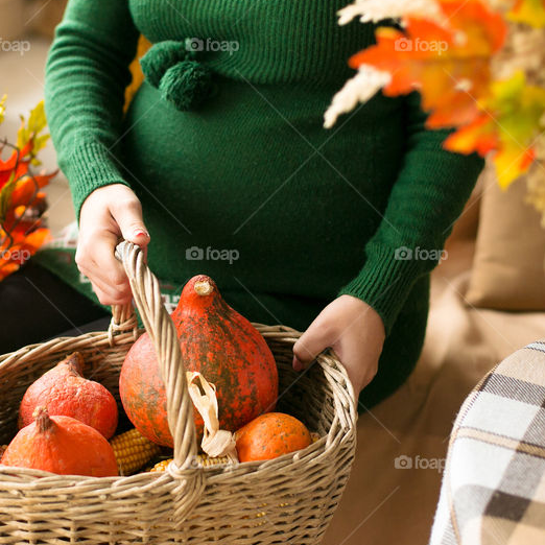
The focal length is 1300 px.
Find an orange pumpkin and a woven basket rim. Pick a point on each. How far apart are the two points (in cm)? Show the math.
Orange pumpkin: pixel (207, 356), depth: about 130.6 cm
Woven basket rim: pixel (108, 482), depth: about 113.9 cm
Gap across the image: about 13.4 cm
Depth gap = 130.6 - 113.9 = 16.7 cm
Distance = sqrt(gap across the image^2 + depth gap^2) = sqrt(13.4^2 + 16.7^2) = 21.4 cm
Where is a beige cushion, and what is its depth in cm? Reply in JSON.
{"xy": [519, 257], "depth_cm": 172.8}
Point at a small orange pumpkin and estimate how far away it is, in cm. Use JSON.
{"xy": [61, 447], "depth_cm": 120.7}
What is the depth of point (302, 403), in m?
1.419
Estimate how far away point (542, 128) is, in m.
0.929
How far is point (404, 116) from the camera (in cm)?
155.2
